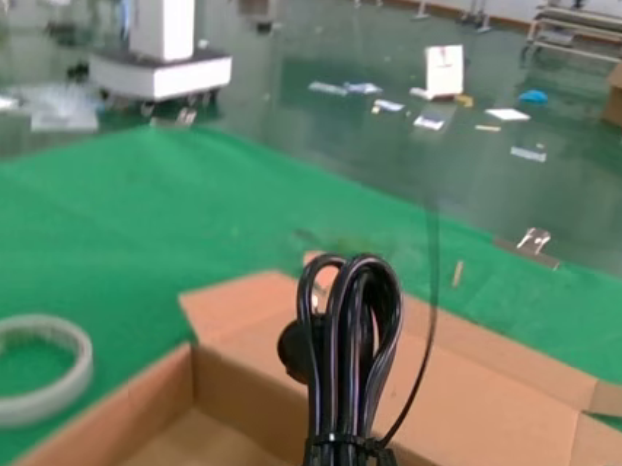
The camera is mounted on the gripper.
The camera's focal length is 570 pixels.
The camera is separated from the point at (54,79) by 329.4 cm.
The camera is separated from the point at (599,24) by 567.7 cm.
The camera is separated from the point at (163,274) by 51.8 cm.
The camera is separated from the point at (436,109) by 379.2 cm.
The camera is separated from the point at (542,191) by 280.6 cm.
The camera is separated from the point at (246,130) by 300.7 cm.
